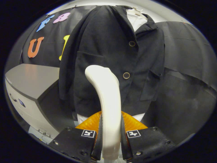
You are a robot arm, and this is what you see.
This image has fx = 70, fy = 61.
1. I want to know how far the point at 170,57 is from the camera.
39.1 centimeters
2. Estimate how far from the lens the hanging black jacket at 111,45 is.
18.8 centimeters
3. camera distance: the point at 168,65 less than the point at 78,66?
no
